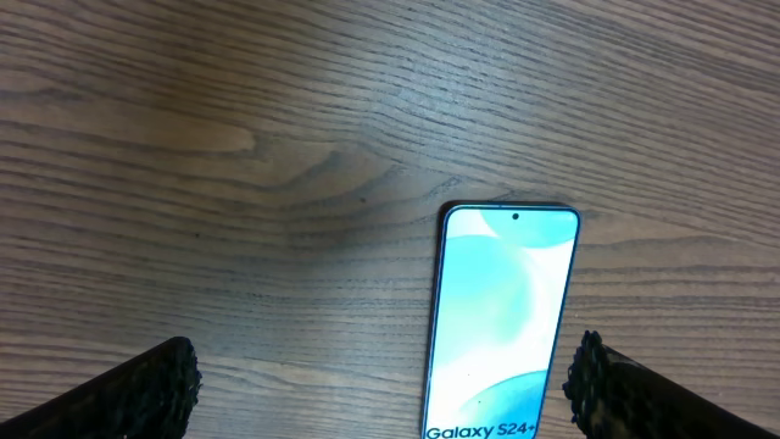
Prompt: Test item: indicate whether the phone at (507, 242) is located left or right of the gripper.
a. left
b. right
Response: b

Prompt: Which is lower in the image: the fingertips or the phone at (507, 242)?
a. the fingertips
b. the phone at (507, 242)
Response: a

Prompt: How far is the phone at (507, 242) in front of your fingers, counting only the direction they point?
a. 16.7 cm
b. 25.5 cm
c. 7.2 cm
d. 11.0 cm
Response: d

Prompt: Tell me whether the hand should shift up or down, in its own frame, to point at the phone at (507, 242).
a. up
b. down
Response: b

